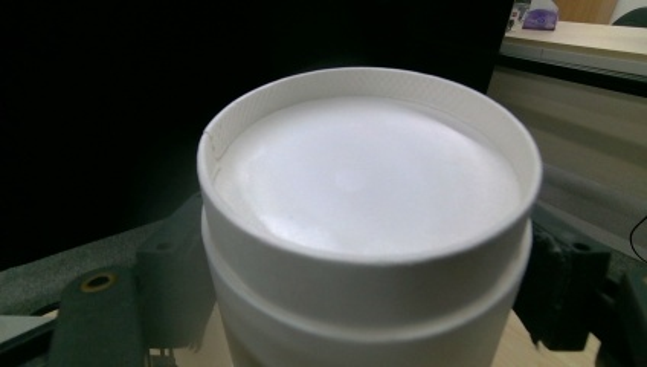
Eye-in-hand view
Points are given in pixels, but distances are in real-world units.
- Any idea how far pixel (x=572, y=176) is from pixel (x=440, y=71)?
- 3.2 ft
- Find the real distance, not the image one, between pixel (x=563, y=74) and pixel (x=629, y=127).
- 1.6 ft
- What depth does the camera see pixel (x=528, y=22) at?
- 5.7 ft
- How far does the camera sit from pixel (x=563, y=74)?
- 3.5 ft
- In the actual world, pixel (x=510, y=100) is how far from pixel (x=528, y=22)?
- 1.6 ft
